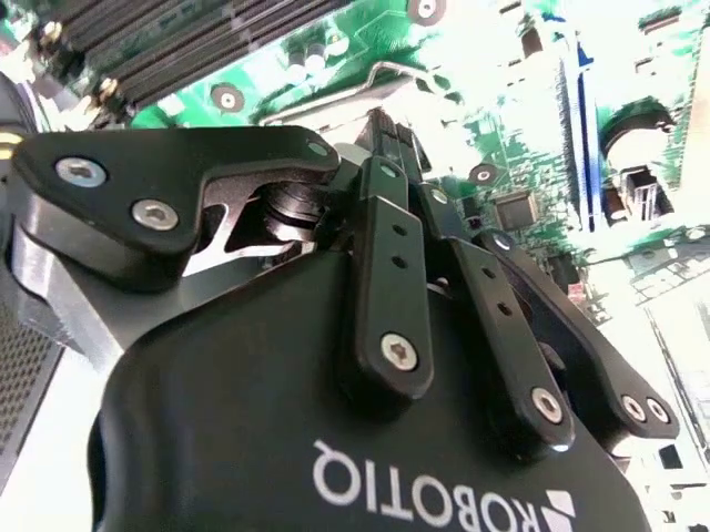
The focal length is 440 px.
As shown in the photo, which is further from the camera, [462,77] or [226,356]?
[462,77]

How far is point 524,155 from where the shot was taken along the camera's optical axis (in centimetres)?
17.2

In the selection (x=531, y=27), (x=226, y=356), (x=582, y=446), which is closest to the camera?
(x=226, y=356)

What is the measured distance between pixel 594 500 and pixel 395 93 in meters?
0.131

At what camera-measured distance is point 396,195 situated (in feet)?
0.389

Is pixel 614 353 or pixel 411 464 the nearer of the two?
pixel 411 464

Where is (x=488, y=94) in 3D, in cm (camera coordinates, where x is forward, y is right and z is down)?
(15.2, 4.7, -5.9)

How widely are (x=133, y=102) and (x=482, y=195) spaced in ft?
0.464

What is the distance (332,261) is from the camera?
0.296 feet

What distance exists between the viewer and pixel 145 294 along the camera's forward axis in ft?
0.253

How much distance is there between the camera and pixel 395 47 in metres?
0.141

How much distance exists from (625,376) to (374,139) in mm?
104

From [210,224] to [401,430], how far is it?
2.49 inches

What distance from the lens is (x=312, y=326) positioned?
0.247 ft

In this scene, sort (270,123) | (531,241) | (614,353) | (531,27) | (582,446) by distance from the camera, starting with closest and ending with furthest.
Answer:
(582,446) < (614,353) < (531,27) < (270,123) < (531,241)

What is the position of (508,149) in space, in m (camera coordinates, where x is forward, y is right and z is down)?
(0.170, 0.060, -0.045)

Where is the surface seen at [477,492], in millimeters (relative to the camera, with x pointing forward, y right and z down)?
(66, 19, 35)

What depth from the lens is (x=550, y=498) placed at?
0.072 metres

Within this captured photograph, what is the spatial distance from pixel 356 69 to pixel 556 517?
13.5 cm

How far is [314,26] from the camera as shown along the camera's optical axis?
13.6 cm

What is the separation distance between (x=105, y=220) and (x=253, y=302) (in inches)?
1.07

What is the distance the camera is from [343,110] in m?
0.159
